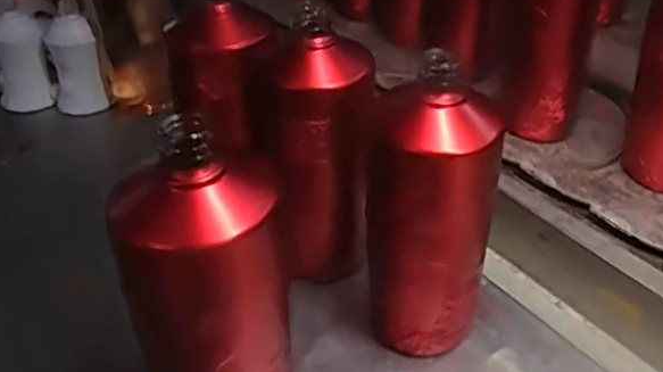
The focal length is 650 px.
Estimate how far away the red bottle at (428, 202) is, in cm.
42.9
